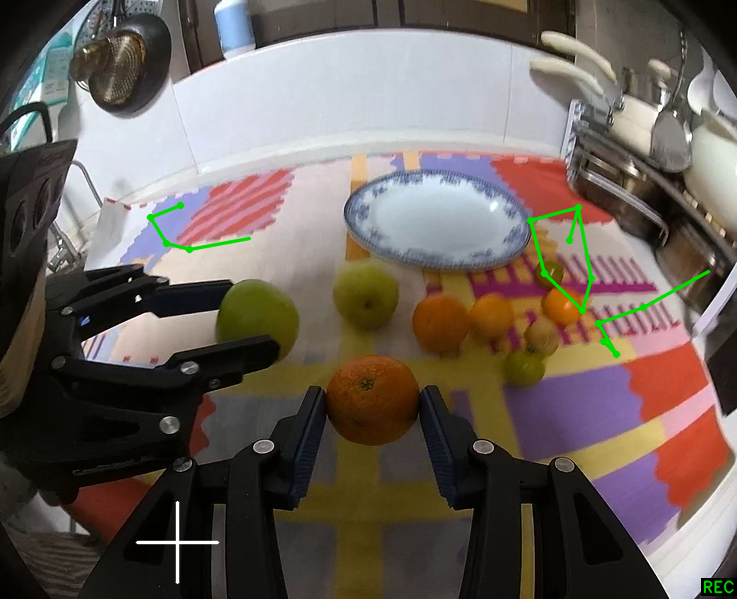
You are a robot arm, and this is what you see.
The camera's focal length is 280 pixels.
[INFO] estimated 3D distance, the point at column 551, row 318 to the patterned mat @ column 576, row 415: 0.086 metres
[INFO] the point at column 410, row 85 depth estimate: 0.344 metres
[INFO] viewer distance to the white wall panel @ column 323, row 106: 0.371 metres
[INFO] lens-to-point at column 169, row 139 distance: 0.365 metres
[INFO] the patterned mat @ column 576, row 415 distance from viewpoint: 0.157 metres
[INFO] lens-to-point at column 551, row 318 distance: 0.207 metres
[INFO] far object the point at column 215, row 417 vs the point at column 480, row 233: The point at column 480, row 233
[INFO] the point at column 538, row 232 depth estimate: 0.294 metres
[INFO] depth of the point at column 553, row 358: 0.190 metres
